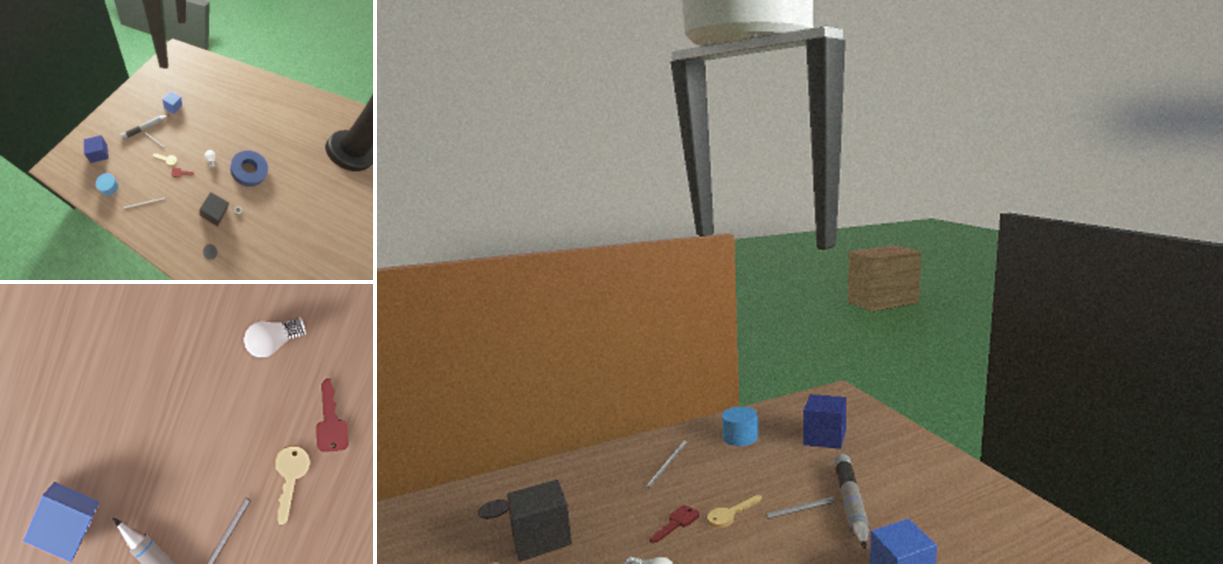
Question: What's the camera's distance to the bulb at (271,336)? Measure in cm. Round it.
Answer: I'd say 36 cm.

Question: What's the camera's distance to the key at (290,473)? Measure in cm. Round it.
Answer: I'd say 39 cm.

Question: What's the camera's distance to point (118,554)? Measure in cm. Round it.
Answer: I'd say 41 cm.

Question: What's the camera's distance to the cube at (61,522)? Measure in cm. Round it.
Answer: I'd say 37 cm.

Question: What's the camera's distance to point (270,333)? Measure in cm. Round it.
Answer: I'd say 36 cm.

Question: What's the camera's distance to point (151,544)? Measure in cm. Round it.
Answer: I'd say 39 cm.

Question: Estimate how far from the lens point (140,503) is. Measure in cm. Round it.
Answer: Roughly 40 cm from the viewpoint.

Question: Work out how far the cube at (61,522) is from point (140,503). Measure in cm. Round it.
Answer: About 6 cm.

